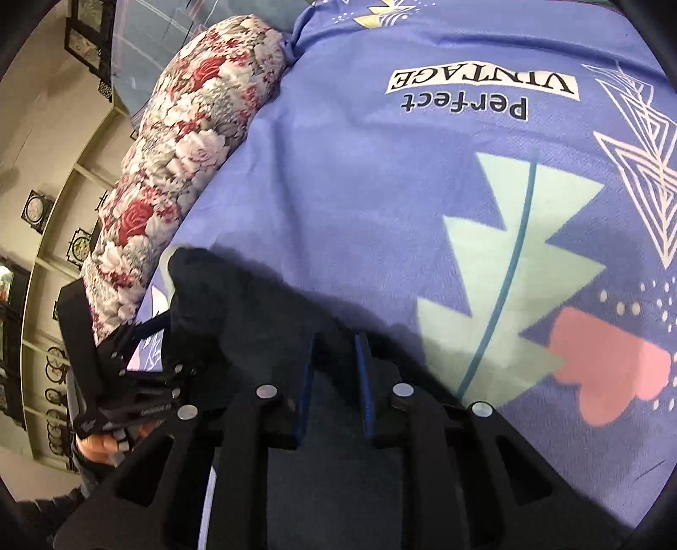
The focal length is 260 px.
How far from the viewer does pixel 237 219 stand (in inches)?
11.07

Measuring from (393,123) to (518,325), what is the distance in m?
0.172

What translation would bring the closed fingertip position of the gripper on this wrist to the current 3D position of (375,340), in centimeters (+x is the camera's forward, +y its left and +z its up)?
(1.2, -2.2, 0.0)

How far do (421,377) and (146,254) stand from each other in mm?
419

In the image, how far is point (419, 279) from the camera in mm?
141

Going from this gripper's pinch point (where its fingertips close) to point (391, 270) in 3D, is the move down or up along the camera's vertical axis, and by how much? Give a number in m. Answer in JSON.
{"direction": "up", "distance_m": 0.040}

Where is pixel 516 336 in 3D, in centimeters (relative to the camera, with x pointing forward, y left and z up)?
(10.1, -8.8, -2.9)

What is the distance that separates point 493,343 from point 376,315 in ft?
0.224

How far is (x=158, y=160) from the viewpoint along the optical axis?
1.026 ft

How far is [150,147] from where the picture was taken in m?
0.320

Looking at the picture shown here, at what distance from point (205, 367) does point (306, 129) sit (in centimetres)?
25.5

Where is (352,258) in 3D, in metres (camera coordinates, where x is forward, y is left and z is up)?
(0.172, -0.011, 0.012)

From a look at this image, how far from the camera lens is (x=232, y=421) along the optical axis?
62 mm

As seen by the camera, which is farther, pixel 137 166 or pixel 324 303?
pixel 137 166

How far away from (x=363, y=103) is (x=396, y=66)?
0.189ft

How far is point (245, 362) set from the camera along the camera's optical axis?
0.575 feet

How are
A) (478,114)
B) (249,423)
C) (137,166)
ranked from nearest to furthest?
1. (249,423)
2. (478,114)
3. (137,166)

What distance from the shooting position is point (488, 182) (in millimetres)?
131

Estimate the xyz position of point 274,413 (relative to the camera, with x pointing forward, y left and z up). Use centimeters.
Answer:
(7.1, 1.9, -4.2)

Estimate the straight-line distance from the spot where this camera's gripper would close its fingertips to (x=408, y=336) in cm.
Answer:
3.9

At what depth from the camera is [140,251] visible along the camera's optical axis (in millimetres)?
330

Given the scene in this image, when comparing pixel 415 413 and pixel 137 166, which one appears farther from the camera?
pixel 137 166

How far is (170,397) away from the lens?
14.5 centimetres

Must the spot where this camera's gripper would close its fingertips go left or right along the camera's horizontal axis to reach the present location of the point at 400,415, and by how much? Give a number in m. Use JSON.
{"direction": "right", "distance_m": 0.019}

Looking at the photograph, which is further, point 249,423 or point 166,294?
point 166,294

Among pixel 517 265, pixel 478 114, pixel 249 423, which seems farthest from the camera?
pixel 478 114

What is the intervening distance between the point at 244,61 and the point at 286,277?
0.390 metres
